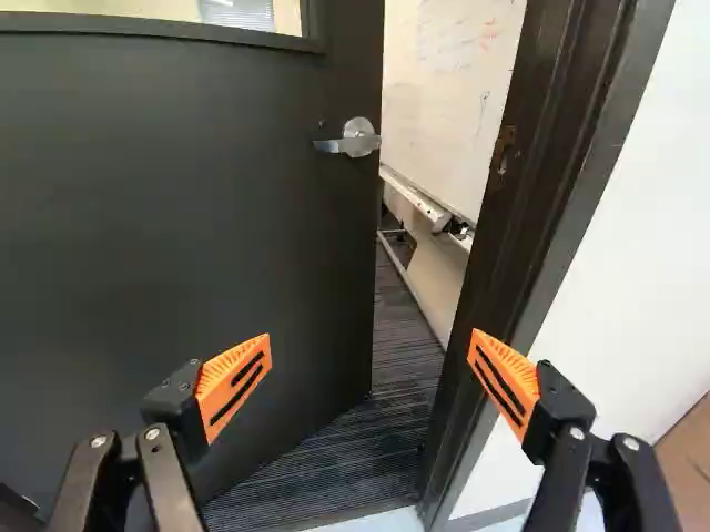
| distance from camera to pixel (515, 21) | 26.1 inches. |
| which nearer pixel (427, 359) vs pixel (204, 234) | Pixel (204, 234). |
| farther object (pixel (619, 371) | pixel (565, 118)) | Pixel (619, 371). |
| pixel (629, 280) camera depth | 15.3 inches. |
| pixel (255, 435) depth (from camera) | 32.1 inches. |
